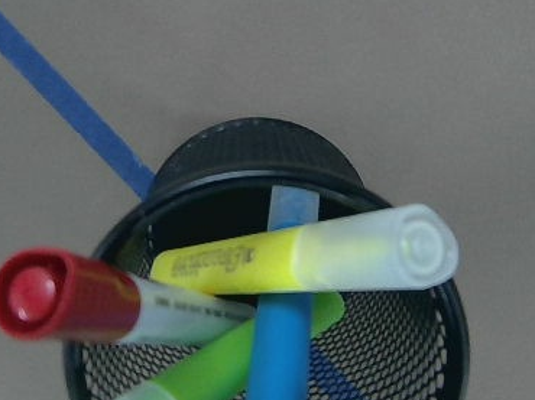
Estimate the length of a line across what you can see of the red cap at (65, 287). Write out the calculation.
True size ≈ 1.5 cm
Edges: (63, 338), (67, 252)
Size in pixels = √((67 − 63)² + (338 − 252)²) = 86 px
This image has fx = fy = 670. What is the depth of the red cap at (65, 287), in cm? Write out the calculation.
Distance from the camera = focal length × true size / size in pixels = 670 × 1.5 / 86 = 11.7 cm
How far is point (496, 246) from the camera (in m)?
0.238
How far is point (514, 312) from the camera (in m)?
0.243
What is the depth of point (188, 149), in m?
0.223
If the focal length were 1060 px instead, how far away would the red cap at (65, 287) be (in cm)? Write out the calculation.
Distance from the camera = focal length × true size / size in pixels = 1060 × 1.5 / 86 = 18.5 cm
